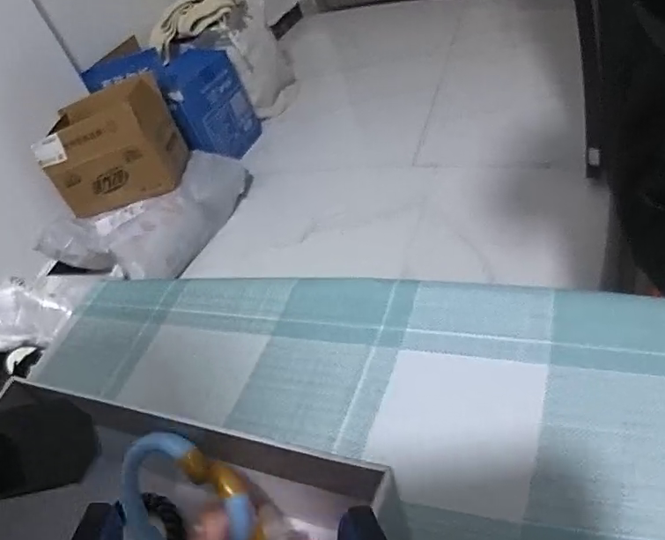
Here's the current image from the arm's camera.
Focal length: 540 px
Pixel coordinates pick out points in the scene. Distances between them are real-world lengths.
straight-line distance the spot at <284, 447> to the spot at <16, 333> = 1.018 meters
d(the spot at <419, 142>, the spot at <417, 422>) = 1.083 meters
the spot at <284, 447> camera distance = 0.151 meters
